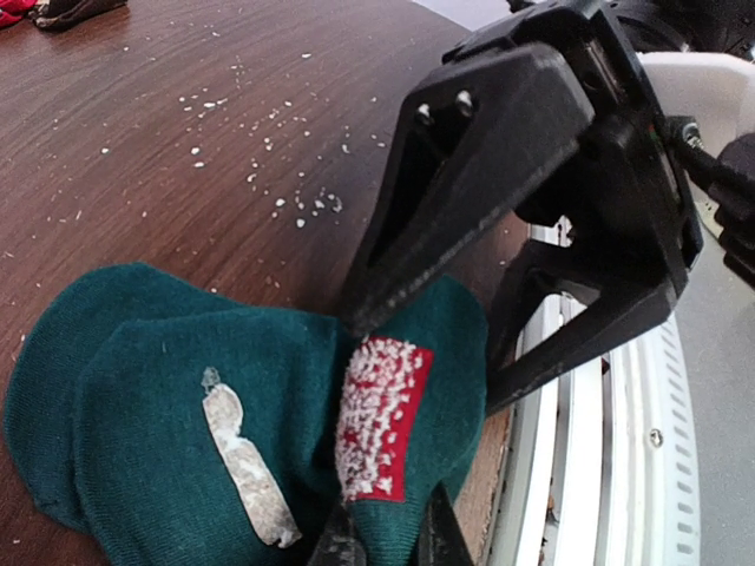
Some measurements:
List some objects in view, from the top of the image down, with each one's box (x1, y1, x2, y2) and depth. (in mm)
dark brown object: [0, 0, 524, 566]; 161 mm
red object: [336, 337, 434, 502]; 90 mm

